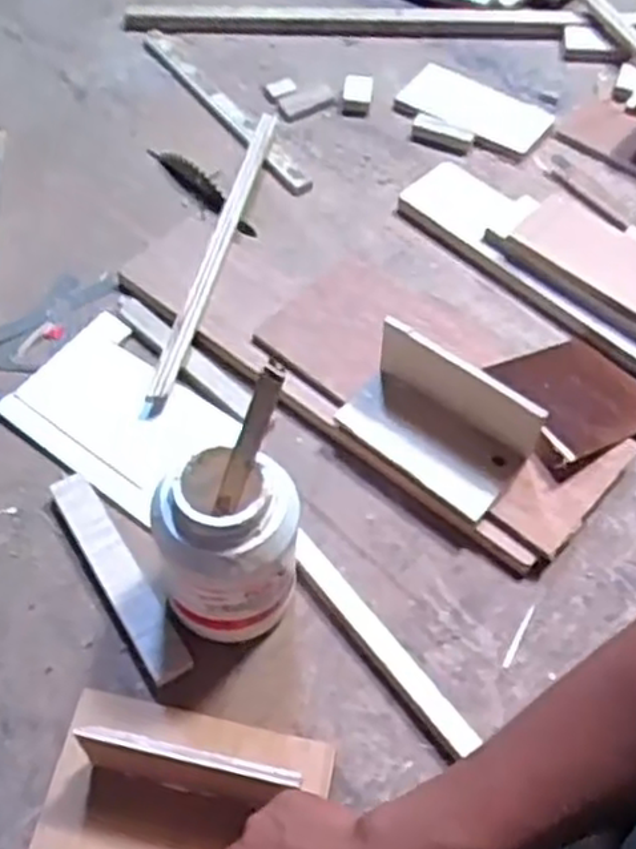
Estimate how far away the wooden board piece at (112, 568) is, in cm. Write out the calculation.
Edge pixels: (66, 476), (178, 679)
Actual span ≈ 17.7 cm
Span in pixels = √((178 − 66)² + (679 − 476)²) = 232 px
Focal length ≈ 860 px
Depth = focal length × actual span / span in pixels = 860 × 17.7 / 232 = 65.6 cm
